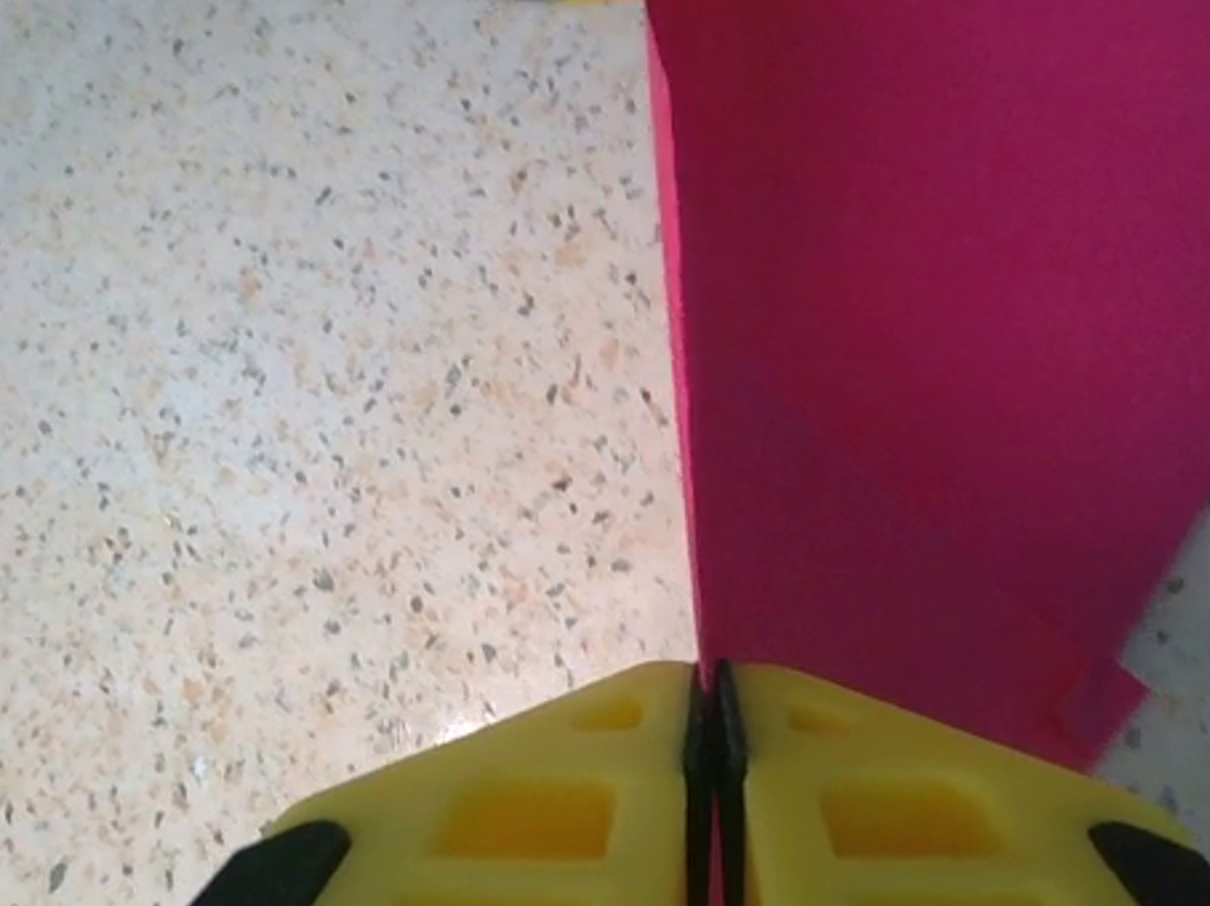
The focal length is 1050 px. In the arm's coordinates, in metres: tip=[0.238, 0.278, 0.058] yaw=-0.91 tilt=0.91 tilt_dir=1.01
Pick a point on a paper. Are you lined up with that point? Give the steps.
Paper: at (1014, 211)
Where the gripper would land if it went straight down: (864, 721)
Gap right in the picture ≈ 0.028 m
Gap up in the picture ≈ 0.062 m
Picture right, in the arm's axes = (cos(yaw), sin(yaw)) = (cos(-0.91), sin(-0.91)) = (0.614, -0.790)
Picture up, in the arm's axes = (-sin(yaw), cos(yaw)) = (0.790, 0.614)
Move = gap right × picture right + gap up × picture up = 0.028 × (0.614, -0.790) + 0.062 × (0.790, 0.614) = (0.066, 0.016) m
Goal = tip + move = (0.238, 0.278) + (0.066, 0.016) = (0.304, 0.294) m
Distance to move = √(0.066² + 0.016²) = 0.068 m
Lined up (within 0.02 m)? 0.068 ≥ 0.02, so no
